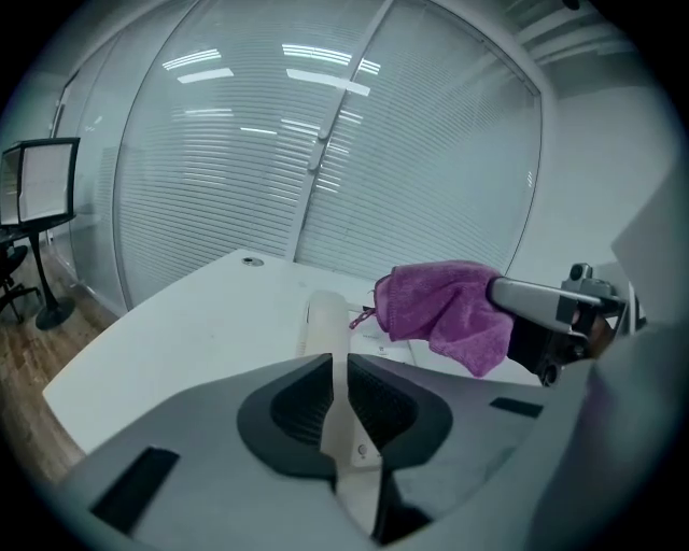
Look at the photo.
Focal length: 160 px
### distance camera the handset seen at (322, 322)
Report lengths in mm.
Maybe 178 mm.

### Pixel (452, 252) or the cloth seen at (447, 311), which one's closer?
That would be the cloth seen at (447, 311).

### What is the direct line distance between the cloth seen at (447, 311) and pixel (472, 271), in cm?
It comes to 4.3 cm.

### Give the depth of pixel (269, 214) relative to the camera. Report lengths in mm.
Estimated at 510 mm.

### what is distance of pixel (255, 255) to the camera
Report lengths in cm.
Depth: 50.5 cm.

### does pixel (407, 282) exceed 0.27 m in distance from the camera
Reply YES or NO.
NO

